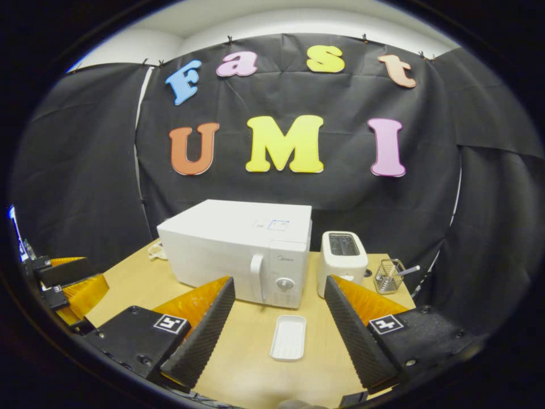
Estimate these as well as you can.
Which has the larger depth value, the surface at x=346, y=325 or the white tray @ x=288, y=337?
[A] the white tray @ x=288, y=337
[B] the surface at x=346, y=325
A
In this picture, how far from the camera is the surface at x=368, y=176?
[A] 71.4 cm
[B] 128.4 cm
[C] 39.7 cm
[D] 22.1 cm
A
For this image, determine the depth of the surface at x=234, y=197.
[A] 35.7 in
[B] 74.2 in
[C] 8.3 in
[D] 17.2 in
A
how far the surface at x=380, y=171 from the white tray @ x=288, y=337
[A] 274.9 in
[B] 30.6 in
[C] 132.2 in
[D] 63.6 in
B
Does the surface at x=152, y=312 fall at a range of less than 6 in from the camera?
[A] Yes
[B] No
A
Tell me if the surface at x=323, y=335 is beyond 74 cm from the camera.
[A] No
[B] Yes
A
